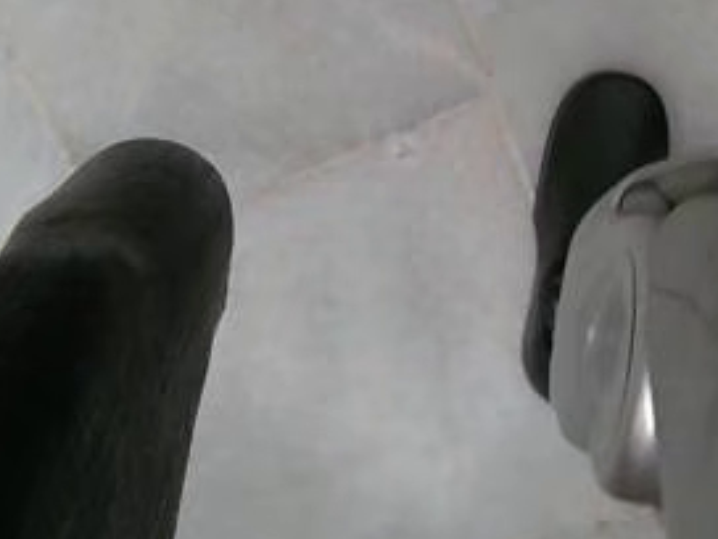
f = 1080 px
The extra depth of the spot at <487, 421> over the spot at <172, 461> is 546 millimetres.
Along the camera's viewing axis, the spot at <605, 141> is 555 millimetres out.
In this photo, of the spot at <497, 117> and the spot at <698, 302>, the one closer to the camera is the spot at <698, 302>.
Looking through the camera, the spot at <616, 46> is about 565 millimetres away.
